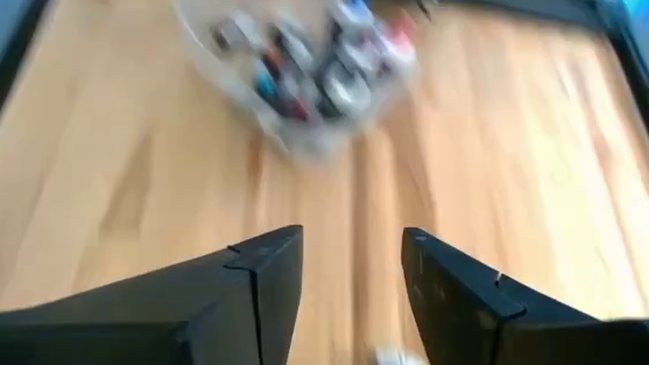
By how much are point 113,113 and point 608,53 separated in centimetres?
65.0

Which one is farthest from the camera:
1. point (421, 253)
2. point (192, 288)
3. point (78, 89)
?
point (78, 89)

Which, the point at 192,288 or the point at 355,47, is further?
the point at 355,47

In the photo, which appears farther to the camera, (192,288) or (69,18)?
(69,18)

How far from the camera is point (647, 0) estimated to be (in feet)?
1.968

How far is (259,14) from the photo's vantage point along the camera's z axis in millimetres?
430

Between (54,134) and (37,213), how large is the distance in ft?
0.237

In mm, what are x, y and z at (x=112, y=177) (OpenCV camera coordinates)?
(-181, -4, 320)

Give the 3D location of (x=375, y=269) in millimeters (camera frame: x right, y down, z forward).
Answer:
(46, 78, 340)

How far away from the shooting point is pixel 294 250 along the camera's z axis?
9.5 cm

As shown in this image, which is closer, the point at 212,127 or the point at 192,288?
the point at 192,288

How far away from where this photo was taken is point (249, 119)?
373 mm

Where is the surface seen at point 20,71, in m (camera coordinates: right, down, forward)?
(-0.278, -0.101, 0.339)

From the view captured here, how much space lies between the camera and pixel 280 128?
13.55 inches

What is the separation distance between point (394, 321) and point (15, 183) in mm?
332

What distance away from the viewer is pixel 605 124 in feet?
1.587

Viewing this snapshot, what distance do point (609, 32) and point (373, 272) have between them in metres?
0.531

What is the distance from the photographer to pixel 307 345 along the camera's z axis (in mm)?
302

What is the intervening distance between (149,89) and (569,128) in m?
0.483

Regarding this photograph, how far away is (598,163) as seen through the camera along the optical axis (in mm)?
453

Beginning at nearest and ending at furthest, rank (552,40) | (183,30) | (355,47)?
(355,47) < (183,30) < (552,40)

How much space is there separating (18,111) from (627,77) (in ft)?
2.401

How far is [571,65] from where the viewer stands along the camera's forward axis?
51.5cm
